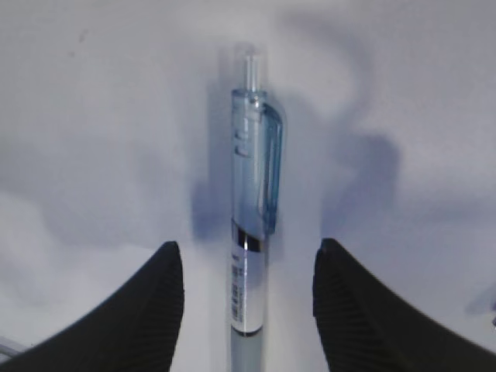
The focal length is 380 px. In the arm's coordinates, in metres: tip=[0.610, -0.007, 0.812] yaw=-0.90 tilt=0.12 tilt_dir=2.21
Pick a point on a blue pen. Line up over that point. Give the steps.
Blue pen: at (257, 123)
Where the gripper would land: (247, 243)
Gap right in the picture ~ 0.003 m
Gap up in the picture ~ 0.039 m
Picture right, in the arm's axes = (cos(yaw), sin(yaw)) = (cos(-0.90), sin(-0.90)) = (0.622, -0.783)
Picture up, in the arm's axes = (-sin(yaw), cos(yaw)) = (0.783, 0.622)
Move = gap right * picture right + gap up * picture up = 0.003 * (0.622, -0.783) + 0.039 * (0.783, 0.622) = (0.032, 0.022) m
Goal = tip + move = (0.610, -0.007) + (0.032, 0.022) = (0.642, 0.015) m
Length of the move = sqrt(0.032**2 + 0.022**2) = 0.039 m
Lined up to begin with (within 0.02 m)? 0.039 >= 0.02, so no
